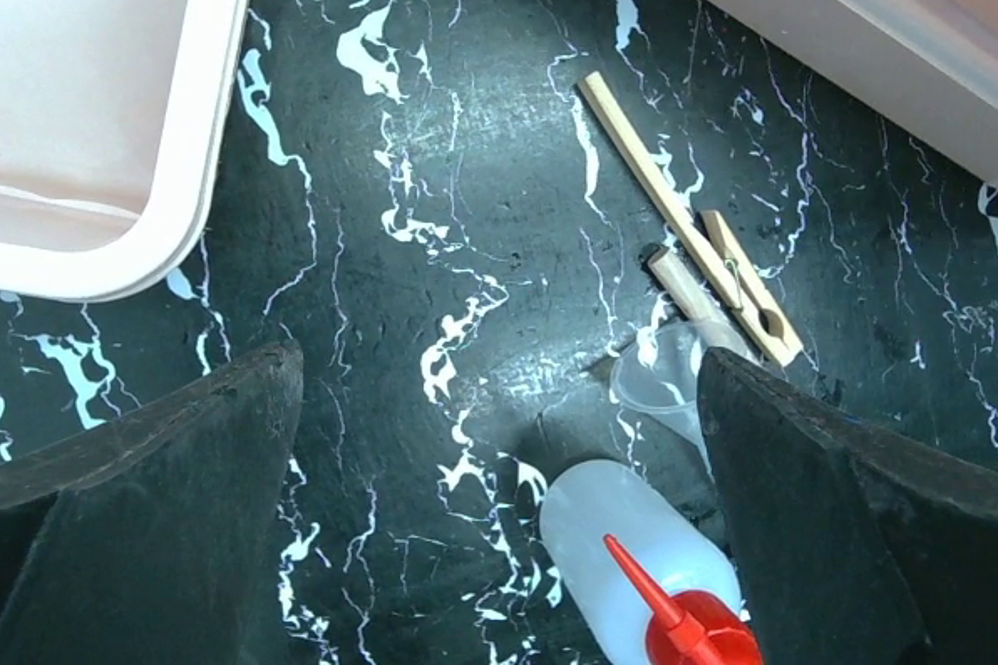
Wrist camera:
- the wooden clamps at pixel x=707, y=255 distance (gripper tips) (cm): 23.2
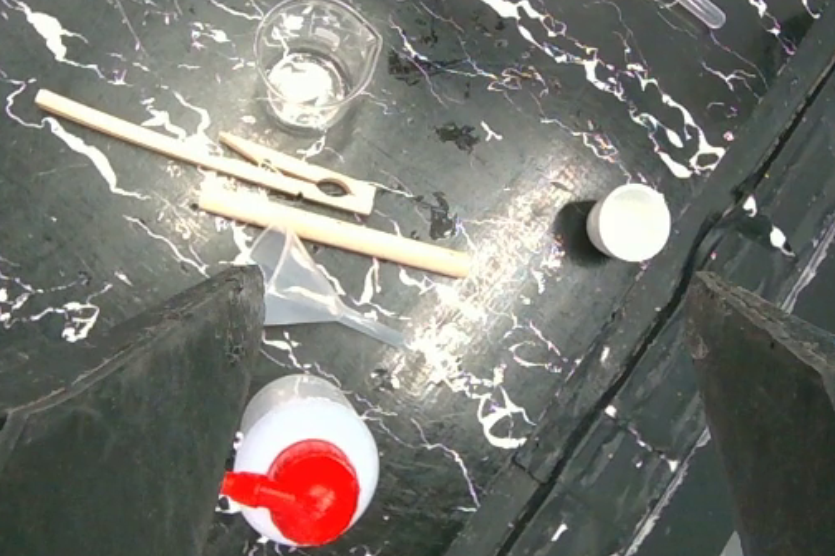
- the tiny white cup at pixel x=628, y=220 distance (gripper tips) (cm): 28.0
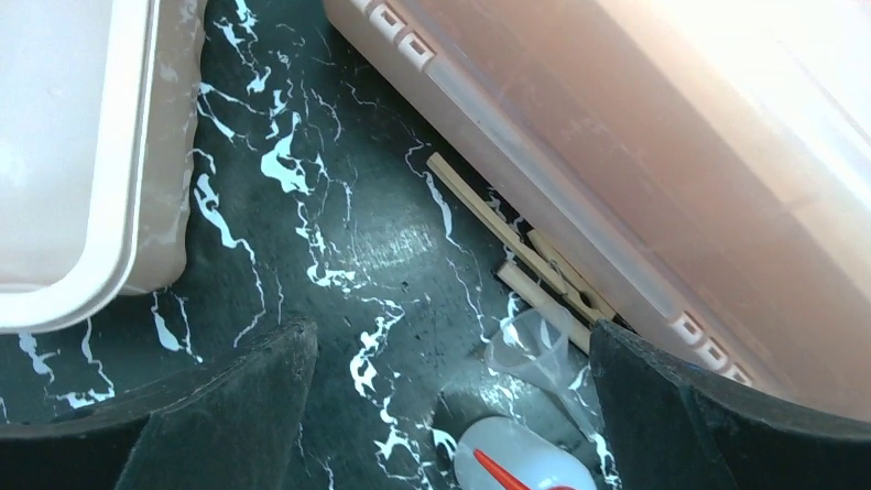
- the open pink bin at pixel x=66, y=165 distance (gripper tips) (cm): 29.4
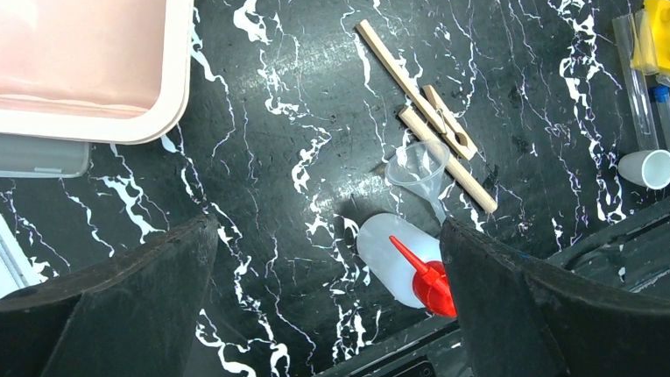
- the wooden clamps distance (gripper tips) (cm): 26.3
